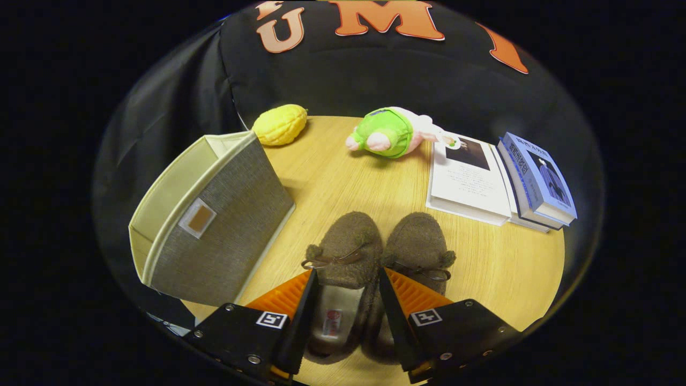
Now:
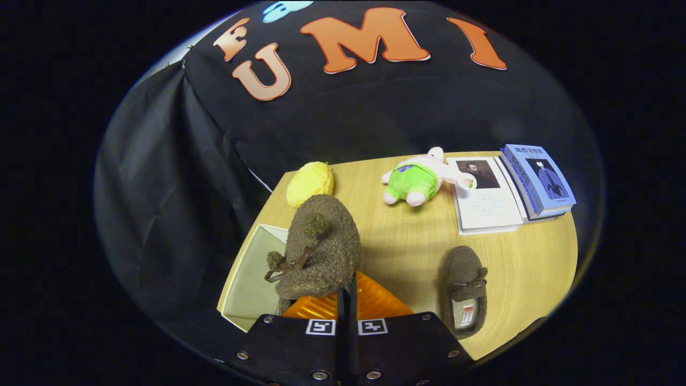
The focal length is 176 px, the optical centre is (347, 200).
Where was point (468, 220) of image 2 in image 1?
[440, 186]
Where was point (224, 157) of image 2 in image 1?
[218, 98]
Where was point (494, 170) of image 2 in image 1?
[486, 153]
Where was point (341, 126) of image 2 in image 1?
[336, 82]
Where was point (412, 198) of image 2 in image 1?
[373, 138]
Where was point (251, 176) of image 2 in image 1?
[236, 117]
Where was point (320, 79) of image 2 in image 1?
[329, 39]
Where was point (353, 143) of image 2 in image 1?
[343, 101]
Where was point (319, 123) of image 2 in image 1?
[316, 76]
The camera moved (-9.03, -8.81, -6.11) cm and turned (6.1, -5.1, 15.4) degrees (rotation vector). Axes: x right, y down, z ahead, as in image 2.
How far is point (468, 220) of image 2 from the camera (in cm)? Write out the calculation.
Match in image 1: (440, 186)
Lens distortion: too large to triangulate
Estimated depth ≈ 30.0 cm
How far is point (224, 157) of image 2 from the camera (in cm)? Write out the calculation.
Match in image 1: (218, 98)
Lens distortion: too large to triangulate
Estimated depth ≈ 73.3 cm
